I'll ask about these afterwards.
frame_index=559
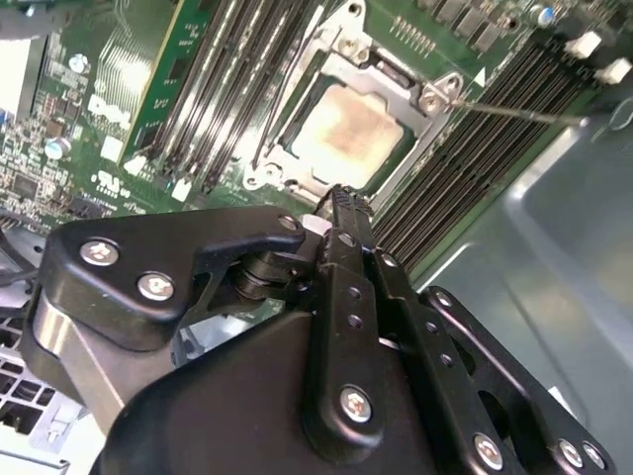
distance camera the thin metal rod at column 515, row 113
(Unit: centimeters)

18.7 centimetres.

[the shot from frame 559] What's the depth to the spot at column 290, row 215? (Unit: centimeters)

11.9 centimetres.

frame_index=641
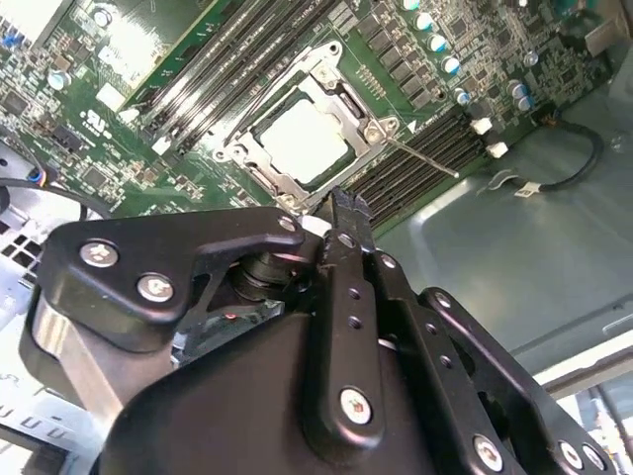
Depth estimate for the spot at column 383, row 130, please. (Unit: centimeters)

23.9 centimetres.

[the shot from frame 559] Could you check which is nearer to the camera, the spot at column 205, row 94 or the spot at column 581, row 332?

The spot at column 581, row 332.

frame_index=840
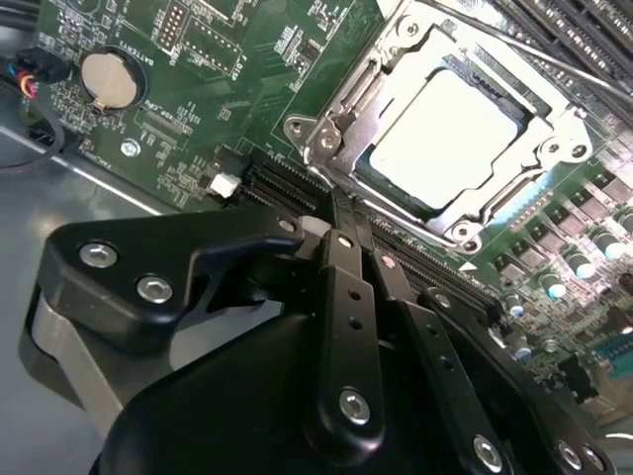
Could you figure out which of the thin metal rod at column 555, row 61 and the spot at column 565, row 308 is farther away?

The spot at column 565, row 308.

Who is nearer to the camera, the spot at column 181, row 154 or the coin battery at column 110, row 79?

The coin battery at column 110, row 79.

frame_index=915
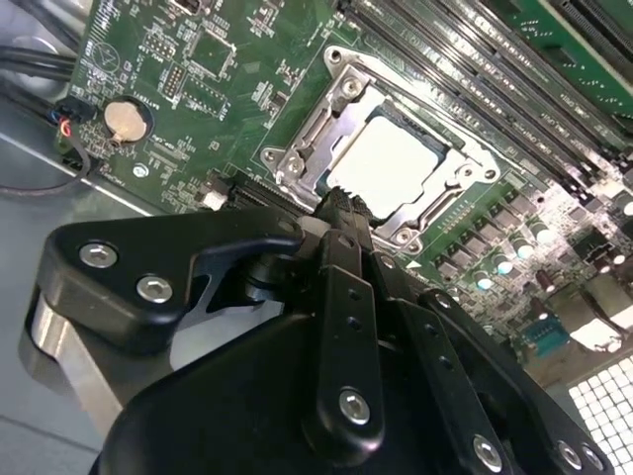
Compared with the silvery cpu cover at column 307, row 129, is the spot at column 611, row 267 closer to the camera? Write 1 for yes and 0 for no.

0

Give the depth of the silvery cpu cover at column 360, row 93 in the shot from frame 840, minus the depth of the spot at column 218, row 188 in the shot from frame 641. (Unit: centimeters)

-12.5 centimetres.

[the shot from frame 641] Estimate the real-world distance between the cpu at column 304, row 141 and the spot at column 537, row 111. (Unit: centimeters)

14.4 centimetres.

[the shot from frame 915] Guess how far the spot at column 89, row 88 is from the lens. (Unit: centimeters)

18.3 centimetres.

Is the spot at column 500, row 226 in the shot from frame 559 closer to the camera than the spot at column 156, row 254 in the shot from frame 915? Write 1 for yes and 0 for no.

0

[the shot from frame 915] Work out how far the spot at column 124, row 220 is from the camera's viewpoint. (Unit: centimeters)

8.2 centimetres.

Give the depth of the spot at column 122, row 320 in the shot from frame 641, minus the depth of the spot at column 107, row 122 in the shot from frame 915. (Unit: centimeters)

-12.1 centimetres.

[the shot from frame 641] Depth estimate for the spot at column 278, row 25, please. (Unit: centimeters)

20.7 centimetres.

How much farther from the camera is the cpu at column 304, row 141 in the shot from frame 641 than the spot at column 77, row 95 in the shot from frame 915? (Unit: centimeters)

5.2 centimetres.

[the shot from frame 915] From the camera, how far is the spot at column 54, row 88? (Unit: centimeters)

19.7 centimetres.

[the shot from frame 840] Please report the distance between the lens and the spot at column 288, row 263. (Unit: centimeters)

10.8 centimetres.

